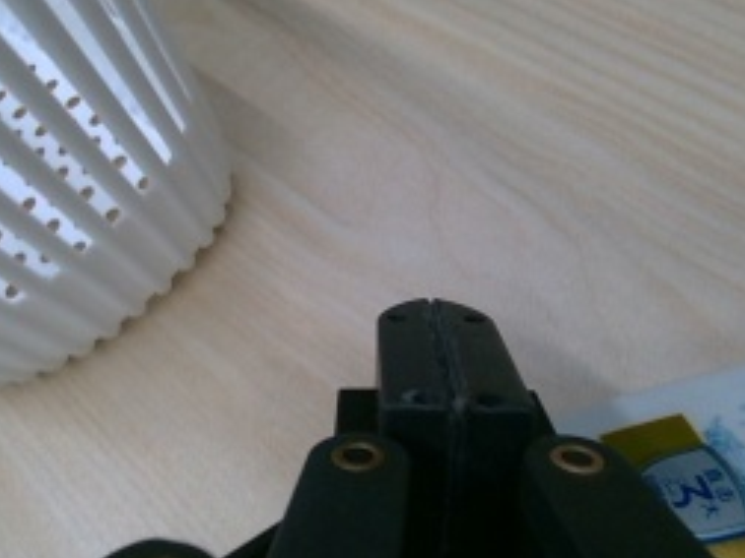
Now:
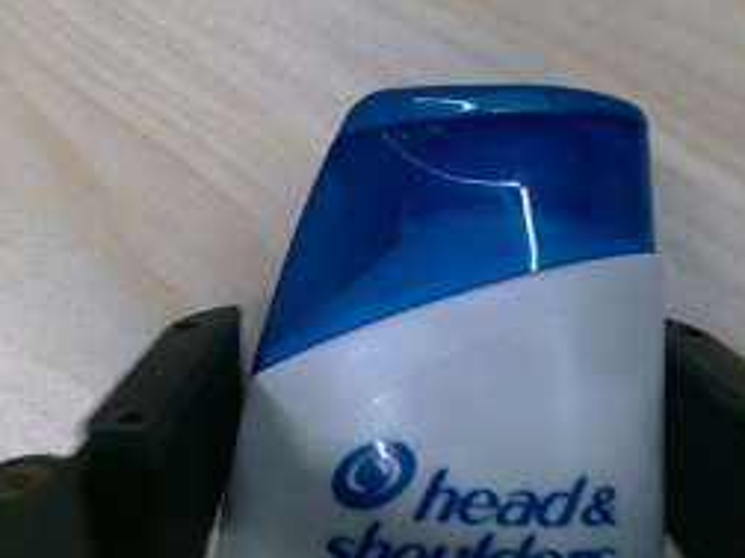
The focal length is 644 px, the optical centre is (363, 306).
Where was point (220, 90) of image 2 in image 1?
out of view
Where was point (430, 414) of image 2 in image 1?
out of view
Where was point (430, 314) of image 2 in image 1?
out of view
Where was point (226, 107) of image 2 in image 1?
out of view
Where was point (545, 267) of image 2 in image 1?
out of view
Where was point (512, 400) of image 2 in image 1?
out of view
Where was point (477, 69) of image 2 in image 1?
out of view
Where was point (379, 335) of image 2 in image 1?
out of view
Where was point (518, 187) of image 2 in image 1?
out of view
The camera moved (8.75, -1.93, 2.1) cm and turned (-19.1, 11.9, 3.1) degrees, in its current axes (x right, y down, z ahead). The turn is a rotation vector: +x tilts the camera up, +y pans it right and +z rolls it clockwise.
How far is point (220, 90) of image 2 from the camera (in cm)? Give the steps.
In image 1: out of view, so can't triangulate
Depth ≈ 11.1 cm
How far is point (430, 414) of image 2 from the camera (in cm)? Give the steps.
In image 1: out of view, so can't triangulate
Depth ≈ 6.5 cm
